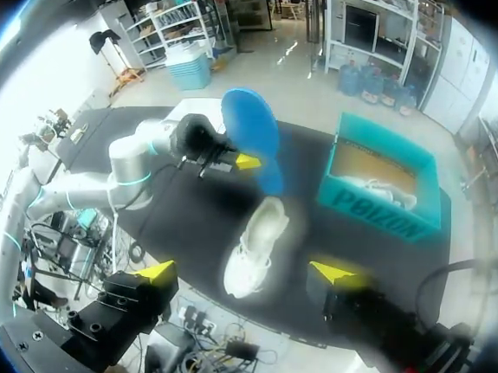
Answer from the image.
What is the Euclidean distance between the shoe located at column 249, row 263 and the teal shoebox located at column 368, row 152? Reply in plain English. ~59.2 cm
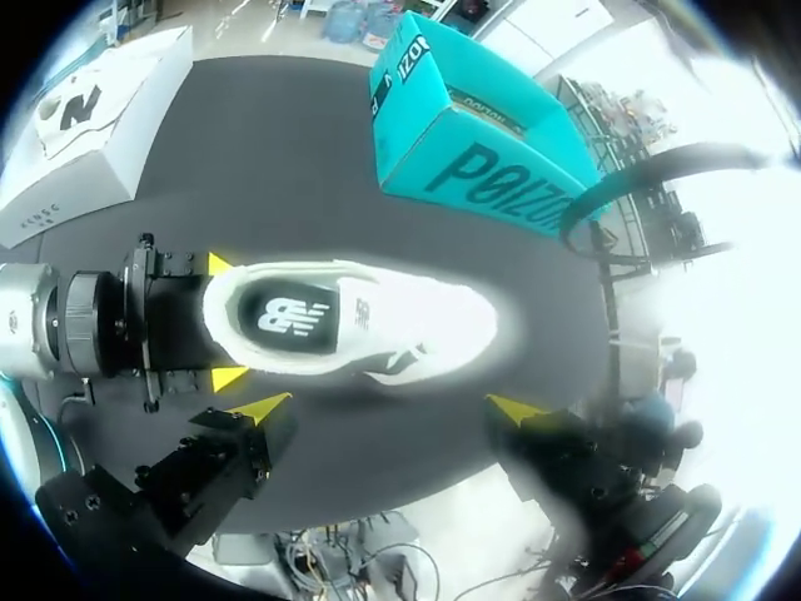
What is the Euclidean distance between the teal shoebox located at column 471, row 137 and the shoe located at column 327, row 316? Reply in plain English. ~21.8 cm
